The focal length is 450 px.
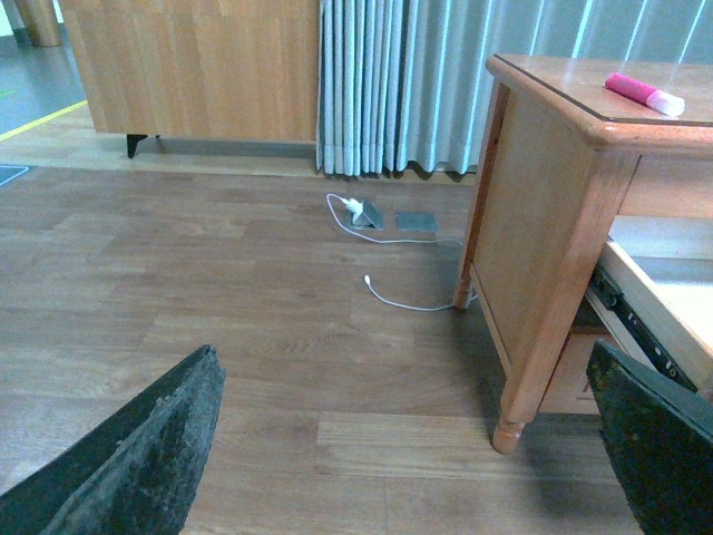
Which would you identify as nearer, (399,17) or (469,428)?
(469,428)

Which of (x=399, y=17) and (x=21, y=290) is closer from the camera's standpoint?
(x=21, y=290)

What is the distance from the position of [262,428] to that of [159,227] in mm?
789

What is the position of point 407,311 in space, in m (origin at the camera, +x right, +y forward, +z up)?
(0.114, 0.994, -0.084)

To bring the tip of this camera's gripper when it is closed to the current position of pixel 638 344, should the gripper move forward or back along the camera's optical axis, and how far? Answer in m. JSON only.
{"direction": "forward", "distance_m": 0.305}

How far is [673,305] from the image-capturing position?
0.38 m

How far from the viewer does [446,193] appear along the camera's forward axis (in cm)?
155.9

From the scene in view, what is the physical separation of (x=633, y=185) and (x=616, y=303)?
11.7 centimetres

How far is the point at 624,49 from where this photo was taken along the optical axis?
1370 millimetres

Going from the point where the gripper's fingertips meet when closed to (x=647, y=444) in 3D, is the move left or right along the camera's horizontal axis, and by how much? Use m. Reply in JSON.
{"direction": "right", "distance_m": 0.044}

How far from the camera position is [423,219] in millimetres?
1384

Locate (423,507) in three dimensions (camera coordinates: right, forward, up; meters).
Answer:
(0.095, 0.617, -0.327)

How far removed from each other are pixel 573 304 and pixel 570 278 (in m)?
0.04

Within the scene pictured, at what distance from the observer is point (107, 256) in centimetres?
114.0

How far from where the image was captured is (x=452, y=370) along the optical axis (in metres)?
0.85

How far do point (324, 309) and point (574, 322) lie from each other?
1.868ft

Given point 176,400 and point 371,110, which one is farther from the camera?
point 371,110

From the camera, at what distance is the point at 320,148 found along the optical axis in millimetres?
1567

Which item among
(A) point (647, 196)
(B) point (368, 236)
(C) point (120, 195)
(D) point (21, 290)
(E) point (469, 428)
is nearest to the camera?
(A) point (647, 196)

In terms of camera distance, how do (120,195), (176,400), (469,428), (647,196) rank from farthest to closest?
(120,195) > (469,428) > (647,196) > (176,400)

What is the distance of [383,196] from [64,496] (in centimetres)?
148.7

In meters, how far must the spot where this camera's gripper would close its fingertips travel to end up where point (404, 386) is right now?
0.74

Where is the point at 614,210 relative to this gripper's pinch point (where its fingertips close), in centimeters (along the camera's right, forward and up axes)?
(24.7, 33.5, 8.4)

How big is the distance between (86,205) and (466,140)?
4.250ft

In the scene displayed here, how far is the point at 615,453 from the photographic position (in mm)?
88

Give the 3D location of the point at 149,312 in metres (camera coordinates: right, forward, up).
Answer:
(-0.449, 0.963, -0.085)

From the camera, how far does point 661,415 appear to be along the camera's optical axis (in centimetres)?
7.7
